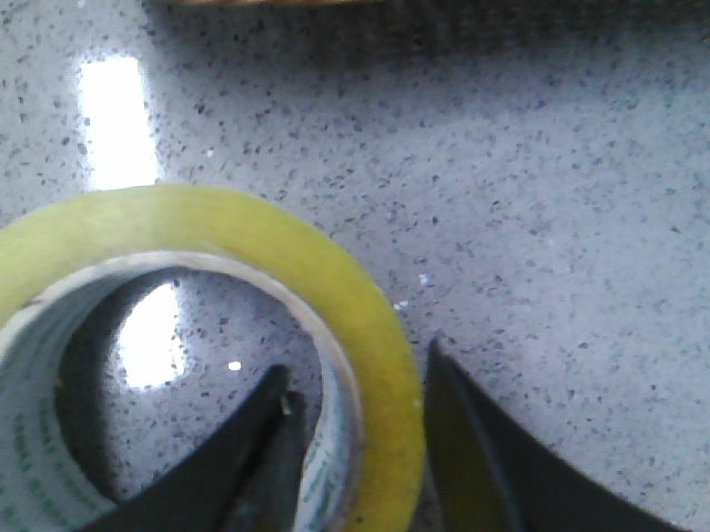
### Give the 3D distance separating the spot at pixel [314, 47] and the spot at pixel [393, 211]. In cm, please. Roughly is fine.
6 centimetres.

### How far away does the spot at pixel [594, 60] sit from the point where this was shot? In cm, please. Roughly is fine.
19 centimetres.

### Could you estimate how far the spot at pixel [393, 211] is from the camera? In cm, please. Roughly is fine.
18 centimetres.

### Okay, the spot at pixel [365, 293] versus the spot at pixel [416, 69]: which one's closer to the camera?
The spot at pixel [365, 293].

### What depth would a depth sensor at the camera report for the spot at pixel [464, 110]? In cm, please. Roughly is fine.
18 centimetres.

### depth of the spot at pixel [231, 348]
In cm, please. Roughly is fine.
17 centimetres.

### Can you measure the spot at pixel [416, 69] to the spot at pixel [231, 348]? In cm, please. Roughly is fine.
11 centimetres.

